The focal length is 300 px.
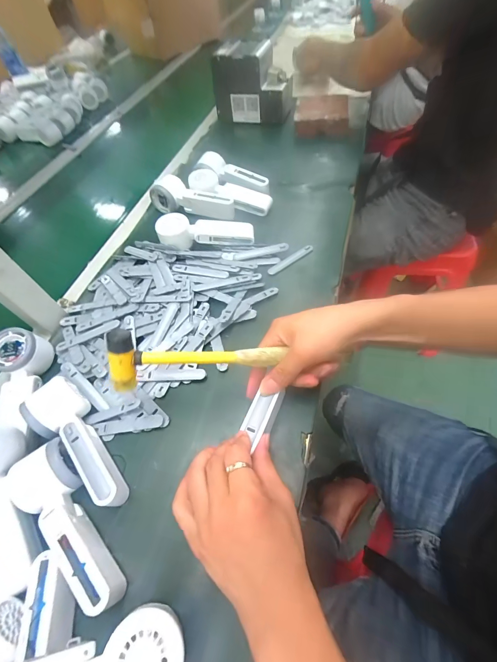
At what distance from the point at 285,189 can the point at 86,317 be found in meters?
0.458

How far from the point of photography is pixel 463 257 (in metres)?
0.863

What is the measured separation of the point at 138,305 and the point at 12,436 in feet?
0.712

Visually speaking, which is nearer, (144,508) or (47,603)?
(47,603)

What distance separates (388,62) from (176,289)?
691mm

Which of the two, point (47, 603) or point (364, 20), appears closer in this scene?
point (47, 603)

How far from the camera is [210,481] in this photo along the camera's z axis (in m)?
0.256

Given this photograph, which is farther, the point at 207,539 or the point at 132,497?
the point at 132,497

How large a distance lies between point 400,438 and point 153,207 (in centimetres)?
64.8

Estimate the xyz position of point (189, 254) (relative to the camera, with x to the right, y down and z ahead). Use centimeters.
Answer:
(-10.2, -13.1, 51.2)

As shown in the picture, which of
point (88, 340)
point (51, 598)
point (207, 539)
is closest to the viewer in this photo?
point (207, 539)

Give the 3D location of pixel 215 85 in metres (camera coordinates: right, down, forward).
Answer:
(-0.086, -0.640, 0.778)

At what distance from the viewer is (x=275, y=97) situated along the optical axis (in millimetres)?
759

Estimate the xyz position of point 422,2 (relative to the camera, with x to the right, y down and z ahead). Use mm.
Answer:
(334, -631, 574)

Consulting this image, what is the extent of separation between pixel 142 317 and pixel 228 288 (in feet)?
0.451

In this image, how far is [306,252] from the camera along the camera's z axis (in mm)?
517

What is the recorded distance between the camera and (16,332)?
0.396 m

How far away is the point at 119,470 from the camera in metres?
0.344

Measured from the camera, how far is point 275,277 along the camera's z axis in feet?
1.600

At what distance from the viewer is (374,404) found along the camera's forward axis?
0.636 meters

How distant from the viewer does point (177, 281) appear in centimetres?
48.2

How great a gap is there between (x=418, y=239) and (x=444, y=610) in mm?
753

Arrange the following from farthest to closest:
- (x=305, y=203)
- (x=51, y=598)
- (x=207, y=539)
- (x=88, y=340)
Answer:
(x=305, y=203) > (x=88, y=340) > (x=51, y=598) > (x=207, y=539)
